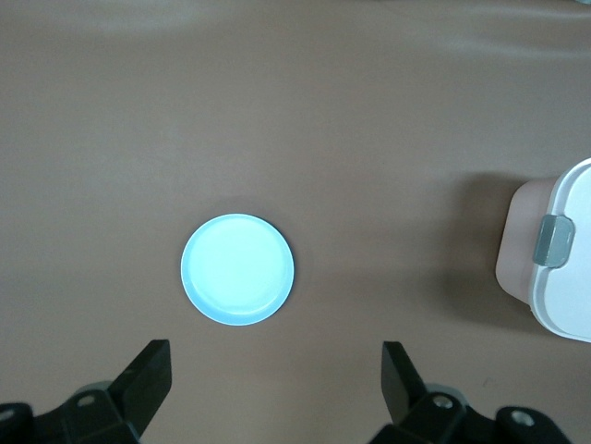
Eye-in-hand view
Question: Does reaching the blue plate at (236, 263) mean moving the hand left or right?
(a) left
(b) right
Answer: a

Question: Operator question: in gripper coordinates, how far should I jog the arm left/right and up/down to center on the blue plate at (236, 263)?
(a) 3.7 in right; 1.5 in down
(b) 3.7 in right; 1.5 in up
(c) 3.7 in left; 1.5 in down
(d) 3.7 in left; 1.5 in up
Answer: c

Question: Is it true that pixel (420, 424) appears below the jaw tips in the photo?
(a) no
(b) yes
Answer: b

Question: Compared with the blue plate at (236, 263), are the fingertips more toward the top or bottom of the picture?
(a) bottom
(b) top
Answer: a

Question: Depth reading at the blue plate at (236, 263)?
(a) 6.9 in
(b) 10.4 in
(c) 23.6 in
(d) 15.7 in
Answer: c

